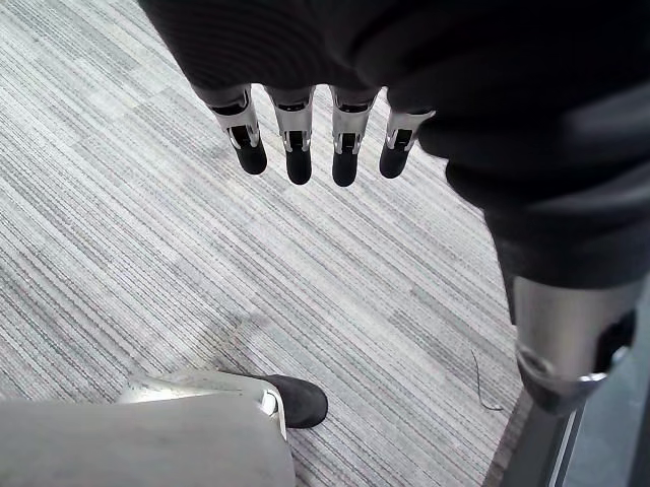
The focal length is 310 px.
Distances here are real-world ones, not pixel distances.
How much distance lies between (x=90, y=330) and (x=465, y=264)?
669mm

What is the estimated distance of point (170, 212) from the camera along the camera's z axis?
1.856ft

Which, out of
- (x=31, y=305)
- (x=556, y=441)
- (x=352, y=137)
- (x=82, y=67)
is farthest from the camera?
(x=82, y=67)

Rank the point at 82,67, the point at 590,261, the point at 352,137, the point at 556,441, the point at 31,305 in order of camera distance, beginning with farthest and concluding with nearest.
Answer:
1. the point at 82,67
2. the point at 31,305
3. the point at 556,441
4. the point at 352,137
5. the point at 590,261

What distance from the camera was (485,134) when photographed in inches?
2.38

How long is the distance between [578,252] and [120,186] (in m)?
0.69

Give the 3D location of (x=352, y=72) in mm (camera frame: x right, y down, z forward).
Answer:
(4, -45, 78)

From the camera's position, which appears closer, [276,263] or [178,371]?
[178,371]

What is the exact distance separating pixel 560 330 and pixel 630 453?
52.9cm

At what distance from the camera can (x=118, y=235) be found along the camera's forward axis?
536 mm

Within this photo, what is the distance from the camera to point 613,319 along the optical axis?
0.243 feet

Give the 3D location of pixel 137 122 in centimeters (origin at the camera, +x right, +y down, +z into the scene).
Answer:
(-40.9, -27.0, 64.1)

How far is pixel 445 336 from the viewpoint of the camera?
0.56 m

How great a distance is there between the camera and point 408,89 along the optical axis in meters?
0.06

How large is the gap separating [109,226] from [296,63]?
1.979ft

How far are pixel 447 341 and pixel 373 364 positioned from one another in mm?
146

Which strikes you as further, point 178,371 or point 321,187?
point 321,187

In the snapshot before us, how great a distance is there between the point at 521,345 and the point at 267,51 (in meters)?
0.11

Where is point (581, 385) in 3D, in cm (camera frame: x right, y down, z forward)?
(7.0, 3.8, 8.8)

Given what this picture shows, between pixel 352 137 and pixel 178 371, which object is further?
pixel 178 371

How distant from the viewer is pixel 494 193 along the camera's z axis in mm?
68

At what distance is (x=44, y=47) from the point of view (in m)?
0.68

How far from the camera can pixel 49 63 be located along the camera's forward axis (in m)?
0.67
